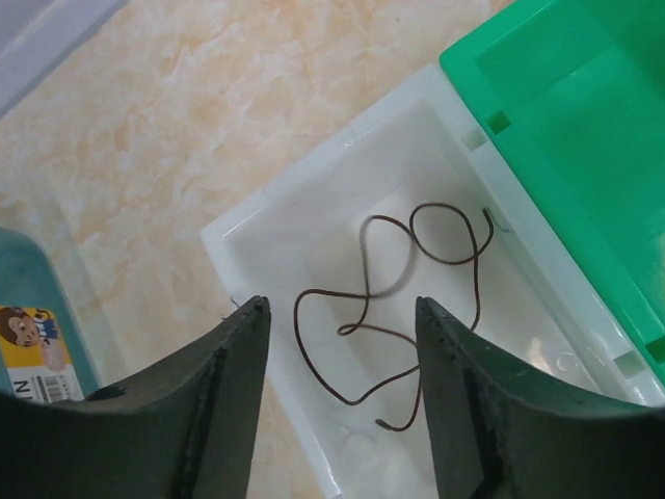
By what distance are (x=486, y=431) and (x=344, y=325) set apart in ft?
0.573

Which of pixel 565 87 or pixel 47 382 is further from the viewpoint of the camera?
pixel 47 382

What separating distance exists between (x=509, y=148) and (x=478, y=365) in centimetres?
9.3

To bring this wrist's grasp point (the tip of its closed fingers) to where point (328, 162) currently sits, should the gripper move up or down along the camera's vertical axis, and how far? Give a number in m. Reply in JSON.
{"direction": "up", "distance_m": 0.054}

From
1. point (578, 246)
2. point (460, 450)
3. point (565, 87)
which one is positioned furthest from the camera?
point (565, 87)

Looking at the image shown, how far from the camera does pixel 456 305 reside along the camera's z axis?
0.228 m

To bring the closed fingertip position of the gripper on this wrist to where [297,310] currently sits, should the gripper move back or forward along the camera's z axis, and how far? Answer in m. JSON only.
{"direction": "forward", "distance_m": 0.066}

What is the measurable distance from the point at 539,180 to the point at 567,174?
0.080 m

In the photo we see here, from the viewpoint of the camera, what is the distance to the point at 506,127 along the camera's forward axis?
154mm

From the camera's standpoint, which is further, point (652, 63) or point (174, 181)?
point (174, 181)

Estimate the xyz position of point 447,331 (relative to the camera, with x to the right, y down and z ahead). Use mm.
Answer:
(28, 20, 107)

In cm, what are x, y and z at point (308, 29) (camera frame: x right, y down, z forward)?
(-1.5, -13.5, 27.5)

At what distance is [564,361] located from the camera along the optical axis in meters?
0.208

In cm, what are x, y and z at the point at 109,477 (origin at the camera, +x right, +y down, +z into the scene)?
(-2.7, 2.8, 5.5)

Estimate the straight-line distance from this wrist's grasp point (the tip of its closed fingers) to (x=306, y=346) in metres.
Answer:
0.062

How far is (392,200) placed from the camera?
0.800ft

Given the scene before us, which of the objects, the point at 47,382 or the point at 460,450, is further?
the point at 47,382

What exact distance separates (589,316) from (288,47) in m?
0.230

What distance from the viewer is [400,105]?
0.169 m

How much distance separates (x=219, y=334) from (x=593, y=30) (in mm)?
193

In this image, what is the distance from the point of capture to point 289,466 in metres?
0.257

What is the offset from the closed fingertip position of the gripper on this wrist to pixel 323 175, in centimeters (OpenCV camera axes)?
(-0.7, -5.0, 3.5)

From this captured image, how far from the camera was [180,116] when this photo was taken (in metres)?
0.304

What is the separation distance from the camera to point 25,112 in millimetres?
361

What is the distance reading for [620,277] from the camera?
13.7 cm

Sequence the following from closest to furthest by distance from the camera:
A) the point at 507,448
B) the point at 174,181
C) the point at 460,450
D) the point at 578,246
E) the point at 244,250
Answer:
the point at 507,448 < the point at 460,450 < the point at 578,246 < the point at 244,250 < the point at 174,181
